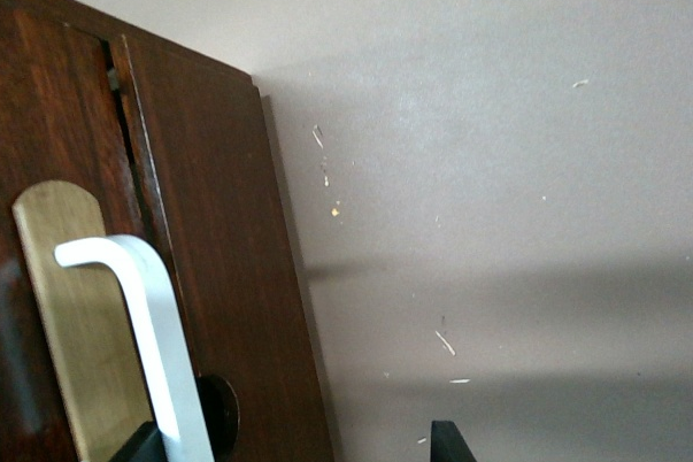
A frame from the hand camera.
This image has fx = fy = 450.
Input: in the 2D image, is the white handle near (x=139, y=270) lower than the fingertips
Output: No.
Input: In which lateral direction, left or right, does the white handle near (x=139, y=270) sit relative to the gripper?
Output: Confirmed: left.
